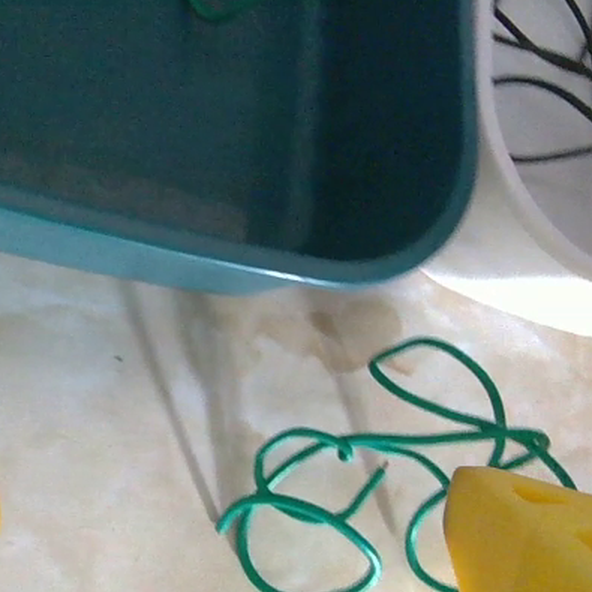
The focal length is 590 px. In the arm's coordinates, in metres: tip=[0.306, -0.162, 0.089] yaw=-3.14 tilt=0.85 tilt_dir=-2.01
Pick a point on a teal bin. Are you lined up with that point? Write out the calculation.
Teal bin: pixel (21, 75)
Going straight down, the gripper lands at: (95, 478)
Offset right in the image ≈ -0.032 m
Offset up in the image ≈ 0.114 m
Image right, in the arm's axes = (cos(yaw), sin(yaw)) = (cos(-3.14), sin(-3.14)) = (-1.000, -0.002)
Image up, in the arm's axes = (-sin(yaw), cos(yaw)) = (0.002, -1.000)
Move = offset right × image right + offset up × image up = -0.032 × (-1.000, -0.002) + 0.114 × (0.002, -1.000) = (0.032, -0.114) m
New position = tip + move = (0.306, -0.162) + (0.032, -0.114) = (0.338, -0.276) m
Length of the move = √(0.032² + (-0.114)²) = 0.118 m
Lined up (within 0.02 m)? 0.118 ≥ 0.02, so no
